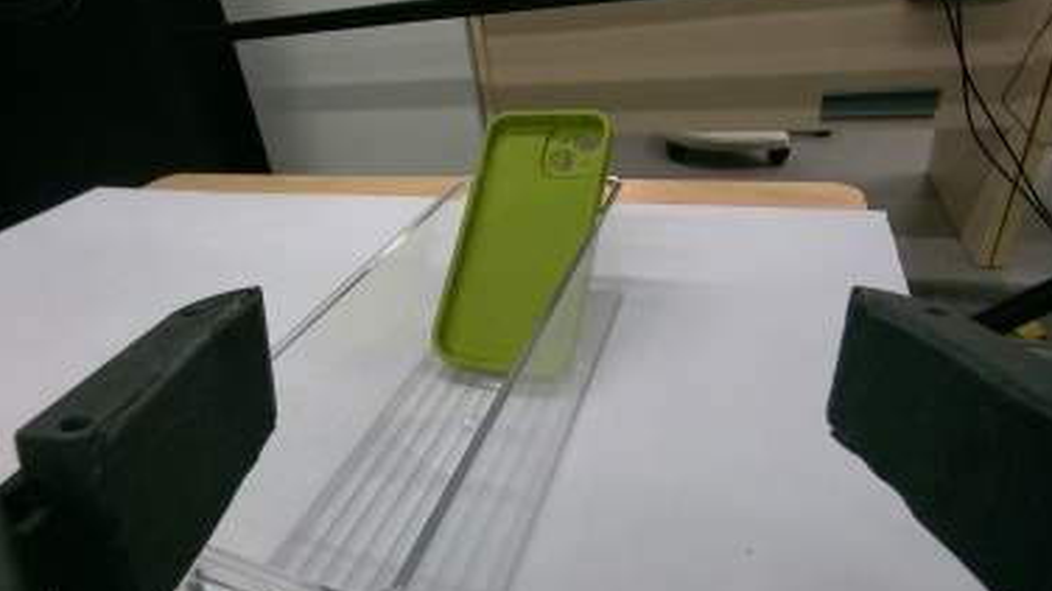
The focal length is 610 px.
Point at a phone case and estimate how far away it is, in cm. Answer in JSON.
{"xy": [532, 208], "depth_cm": 33.8}
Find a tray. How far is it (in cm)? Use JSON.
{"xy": [381, 516], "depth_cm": 24.7}
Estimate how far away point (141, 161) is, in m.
1.557
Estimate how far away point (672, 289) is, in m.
0.363
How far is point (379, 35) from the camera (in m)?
1.593
